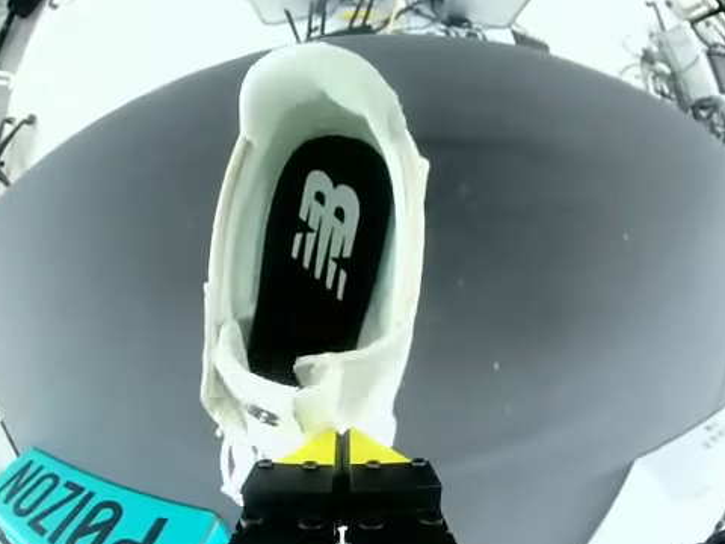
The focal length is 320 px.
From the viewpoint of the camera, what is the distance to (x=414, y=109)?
182 mm

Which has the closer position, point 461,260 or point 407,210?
point 407,210

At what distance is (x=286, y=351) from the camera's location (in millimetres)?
157

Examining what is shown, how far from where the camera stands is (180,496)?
227 mm

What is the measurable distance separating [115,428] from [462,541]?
1.231 feet

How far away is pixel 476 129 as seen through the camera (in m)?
0.183

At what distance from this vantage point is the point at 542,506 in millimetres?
220

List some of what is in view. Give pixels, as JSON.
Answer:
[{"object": "stiffer heel collar", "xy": [314, 68]}]

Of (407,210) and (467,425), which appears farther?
(467,425)

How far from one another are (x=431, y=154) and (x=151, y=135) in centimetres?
20.0

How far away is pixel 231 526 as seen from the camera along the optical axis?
0.751 feet

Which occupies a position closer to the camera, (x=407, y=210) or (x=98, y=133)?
(x=407, y=210)

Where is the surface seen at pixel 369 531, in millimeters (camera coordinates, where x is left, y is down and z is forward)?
(-3, 60, 57)

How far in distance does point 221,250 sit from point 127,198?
152 millimetres

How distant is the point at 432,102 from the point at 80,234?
0.966 feet

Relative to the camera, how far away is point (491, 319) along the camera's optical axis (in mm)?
197

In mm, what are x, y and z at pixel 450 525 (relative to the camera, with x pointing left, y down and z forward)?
(-88, 234, 222)

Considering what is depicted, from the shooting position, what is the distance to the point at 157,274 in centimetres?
19.7
